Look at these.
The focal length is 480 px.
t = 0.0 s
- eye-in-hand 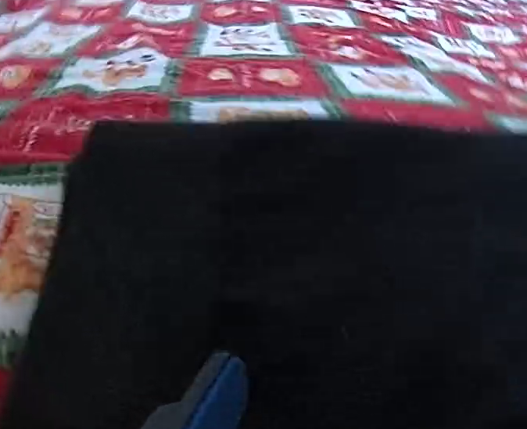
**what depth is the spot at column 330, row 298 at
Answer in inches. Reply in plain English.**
Depth: 5.2 inches.

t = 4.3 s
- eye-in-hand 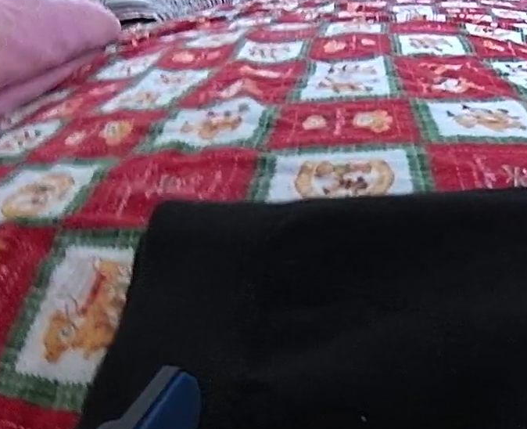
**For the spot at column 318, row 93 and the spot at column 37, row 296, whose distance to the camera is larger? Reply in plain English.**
The spot at column 318, row 93 is further away.

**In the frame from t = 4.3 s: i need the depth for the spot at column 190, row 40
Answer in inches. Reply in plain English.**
Somewhere near 26.6 inches.

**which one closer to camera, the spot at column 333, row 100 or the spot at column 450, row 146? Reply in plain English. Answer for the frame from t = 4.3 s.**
It looks like the spot at column 450, row 146 is nearer.

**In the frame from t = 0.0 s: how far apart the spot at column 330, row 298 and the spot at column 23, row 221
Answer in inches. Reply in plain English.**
I'd say 4.8 inches.

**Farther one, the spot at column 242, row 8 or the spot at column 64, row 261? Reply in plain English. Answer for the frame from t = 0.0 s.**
That would be the spot at column 242, row 8.

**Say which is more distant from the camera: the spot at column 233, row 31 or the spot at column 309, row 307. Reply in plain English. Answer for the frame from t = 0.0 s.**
I think the spot at column 233, row 31.

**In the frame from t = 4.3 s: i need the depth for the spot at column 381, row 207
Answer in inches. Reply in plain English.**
I'd estimate 6.7 inches.

